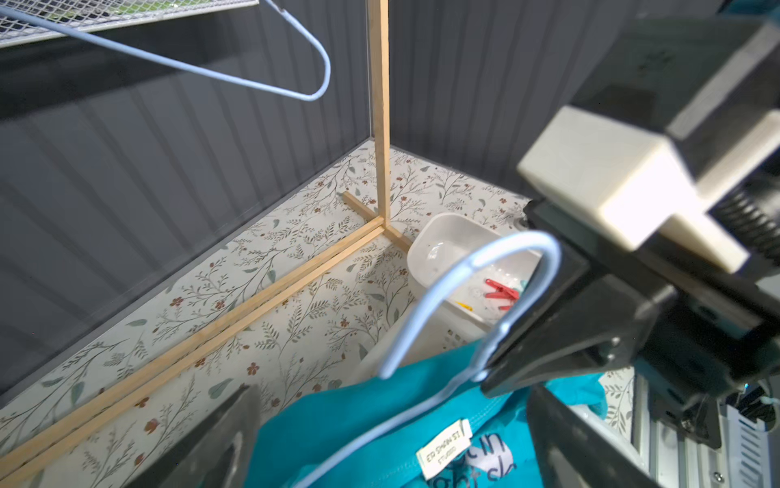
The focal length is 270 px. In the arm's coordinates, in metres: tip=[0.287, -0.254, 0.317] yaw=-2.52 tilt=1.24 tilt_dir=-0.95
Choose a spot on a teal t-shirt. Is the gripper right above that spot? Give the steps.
Teal t-shirt: at (388, 470)
Going straight down, the gripper lands at: (390, 459)
Error right in the image ≈ -0.002 m
Error up in the image ≈ -0.005 m
Image right, in the arm's axes = (cos(yaw), sin(yaw)) = (cos(-2.52), sin(-2.52)) = (-0.813, -0.582)
Image up, in the arm's axes = (-sin(yaw), cos(yaw)) = (0.582, -0.813)
Move = error right * image right + error up * image up = -0.002 * (-0.813, -0.582) + (-0.005) * (0.582, -0.813) = (-0.001, 0.005) m
Goal = tip + move = (0.287, -0.254) + (-0.001, 0.005) = (0.286, -0.249) m
Distance to move = sqrt((-0.001)^2 + 0.005^2) = 0.005 m
Lined up (within 0.02 m)? 0.005 < 0.02, so yes
